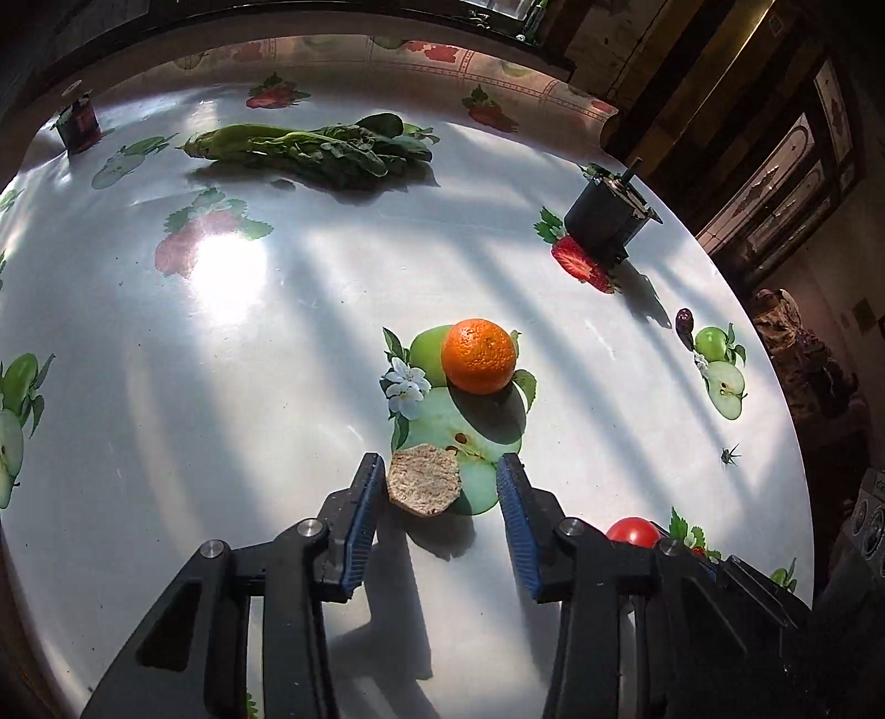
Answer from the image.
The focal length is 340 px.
Q: What's the camera depth reading for the black cylinder?
A: 38.5 cm B: 22.6 cm
A: B: 22.6 cm
Q: I'd like the distance from the camera to the orange tangerine.
A: 7.2 cm B: 13.8 cm C: 2.0 cm D: 3.8 cm
A: B: 13.8 cm
Q: Let me know the depth of the pale beige round chunk.
A: 21.2 cm B: 11.4 cm
A: B: 11.4 cm
Q: Find the true width of the pale beige round chunk.
A: 1.2 cm B: 2.6 cm
A: B: 2.6 cm
Q: For the orange tangerine, is its width over 1.5 cm?
A: No B: Yes
A: B: Yes
